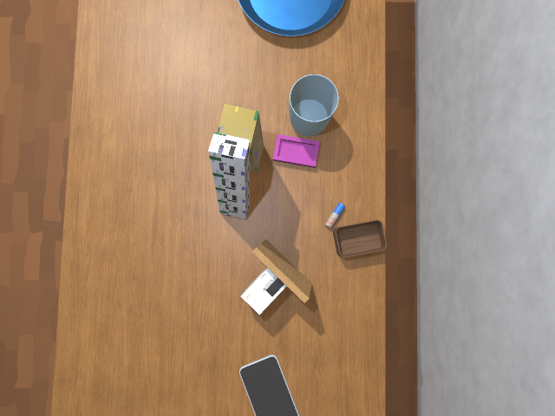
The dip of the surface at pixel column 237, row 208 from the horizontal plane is 72°.
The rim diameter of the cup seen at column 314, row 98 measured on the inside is 3.1 in.
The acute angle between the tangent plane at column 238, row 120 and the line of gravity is 90°.
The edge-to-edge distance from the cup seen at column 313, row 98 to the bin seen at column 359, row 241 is 7.0 in.
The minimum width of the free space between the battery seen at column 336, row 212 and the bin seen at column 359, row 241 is 0.2 in.
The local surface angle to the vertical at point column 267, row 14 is 90°.
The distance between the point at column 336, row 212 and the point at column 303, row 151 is 5.2 in.
